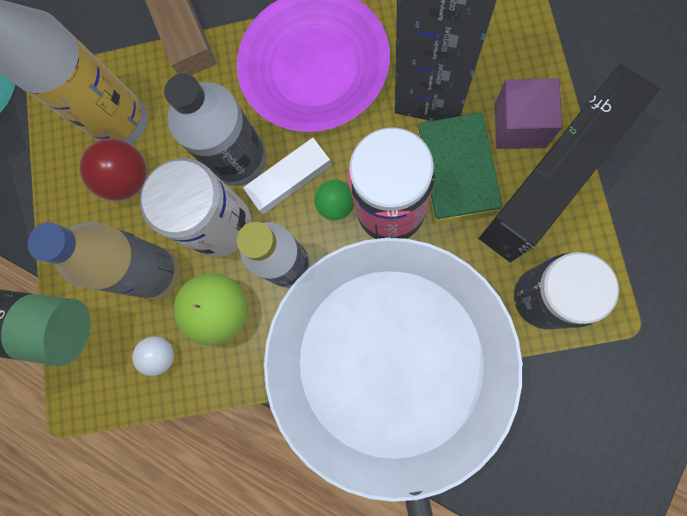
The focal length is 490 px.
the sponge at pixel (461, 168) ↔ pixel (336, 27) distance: 228 millimetres
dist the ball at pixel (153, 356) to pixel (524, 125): 430 millimetres
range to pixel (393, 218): 415 millimetres
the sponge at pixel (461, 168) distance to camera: 492 millimetres
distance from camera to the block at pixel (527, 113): 474 millimetres
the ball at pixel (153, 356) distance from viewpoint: 484 millimetres
